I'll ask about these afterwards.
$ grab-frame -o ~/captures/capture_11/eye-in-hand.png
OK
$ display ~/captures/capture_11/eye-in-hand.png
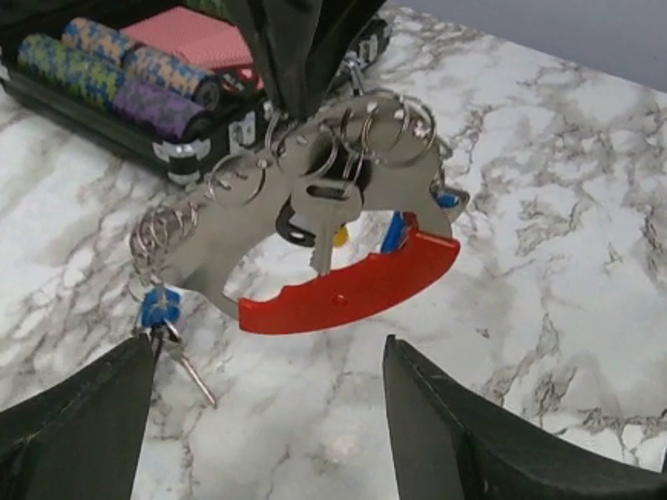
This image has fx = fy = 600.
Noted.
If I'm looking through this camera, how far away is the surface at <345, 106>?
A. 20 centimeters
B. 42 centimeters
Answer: A.
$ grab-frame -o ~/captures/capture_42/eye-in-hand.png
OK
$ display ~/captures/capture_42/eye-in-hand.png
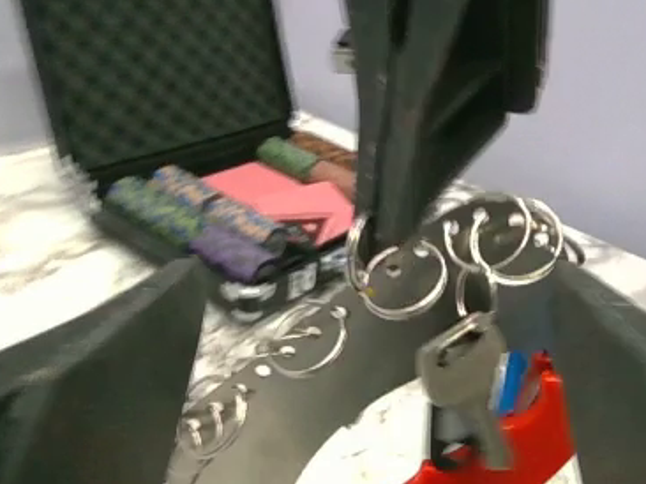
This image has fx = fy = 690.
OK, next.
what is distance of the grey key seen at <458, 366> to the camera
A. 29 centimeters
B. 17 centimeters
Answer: B.
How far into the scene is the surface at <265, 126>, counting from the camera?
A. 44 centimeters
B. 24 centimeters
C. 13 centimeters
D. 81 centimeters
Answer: D.
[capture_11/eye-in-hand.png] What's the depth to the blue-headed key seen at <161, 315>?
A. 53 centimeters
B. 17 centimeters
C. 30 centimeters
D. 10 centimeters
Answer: C.
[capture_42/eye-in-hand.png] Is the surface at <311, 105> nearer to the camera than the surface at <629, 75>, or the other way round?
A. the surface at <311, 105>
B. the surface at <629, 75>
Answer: B.
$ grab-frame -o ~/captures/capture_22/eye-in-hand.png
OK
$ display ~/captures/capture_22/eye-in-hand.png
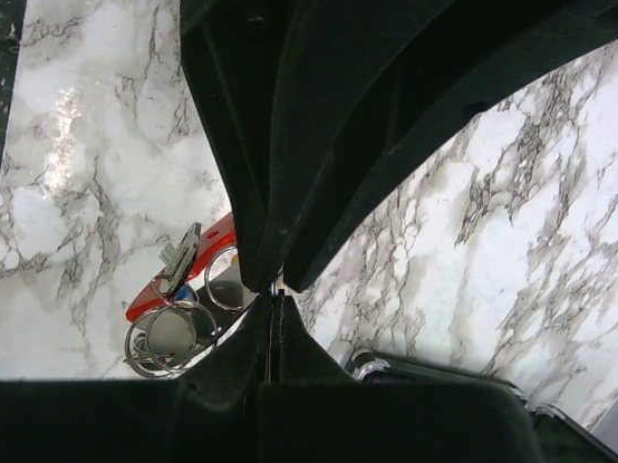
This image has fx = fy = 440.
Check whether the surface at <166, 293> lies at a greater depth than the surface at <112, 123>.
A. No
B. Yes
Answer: A.
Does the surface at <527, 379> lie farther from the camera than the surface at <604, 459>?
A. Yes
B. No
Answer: A.
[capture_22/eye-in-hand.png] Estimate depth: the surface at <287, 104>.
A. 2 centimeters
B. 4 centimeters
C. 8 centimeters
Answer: C.
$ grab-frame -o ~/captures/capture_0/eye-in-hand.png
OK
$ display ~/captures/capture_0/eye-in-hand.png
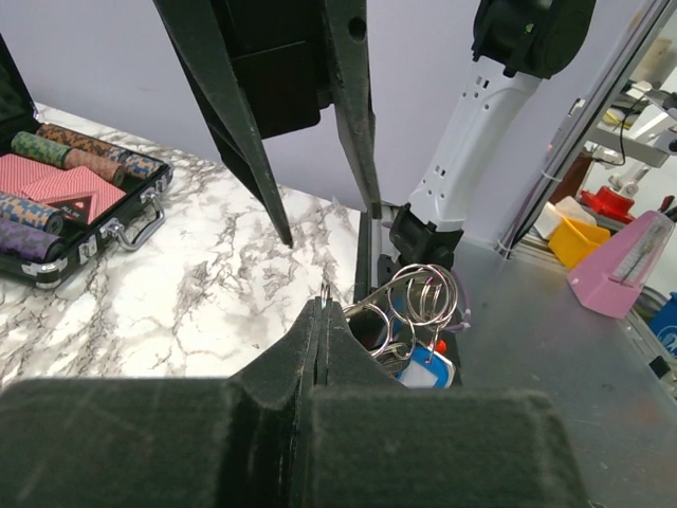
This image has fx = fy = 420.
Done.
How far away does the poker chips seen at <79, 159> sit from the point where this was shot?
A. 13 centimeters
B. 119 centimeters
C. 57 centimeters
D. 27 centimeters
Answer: C.
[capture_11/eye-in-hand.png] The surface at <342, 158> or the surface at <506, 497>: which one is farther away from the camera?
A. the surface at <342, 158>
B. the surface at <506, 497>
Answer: A.
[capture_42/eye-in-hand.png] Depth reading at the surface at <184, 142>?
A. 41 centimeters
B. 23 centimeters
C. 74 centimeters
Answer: C.
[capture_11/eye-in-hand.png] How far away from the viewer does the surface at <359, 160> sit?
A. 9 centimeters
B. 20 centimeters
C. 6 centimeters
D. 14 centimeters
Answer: B.
